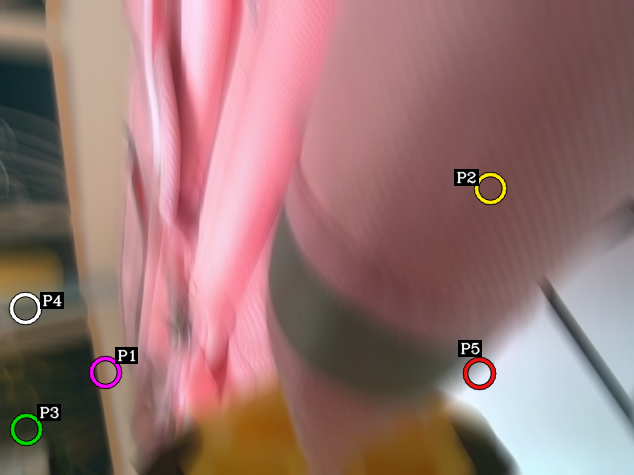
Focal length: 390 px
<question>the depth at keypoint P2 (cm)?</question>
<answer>4.4cm</answer>
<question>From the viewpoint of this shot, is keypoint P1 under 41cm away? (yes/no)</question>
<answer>no</answer>
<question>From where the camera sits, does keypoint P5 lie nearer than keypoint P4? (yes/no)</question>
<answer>yes</answer>
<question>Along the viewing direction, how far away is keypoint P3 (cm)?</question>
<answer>71.7cm</answer>
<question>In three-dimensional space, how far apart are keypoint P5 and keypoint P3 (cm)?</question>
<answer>87.7cm</answer>
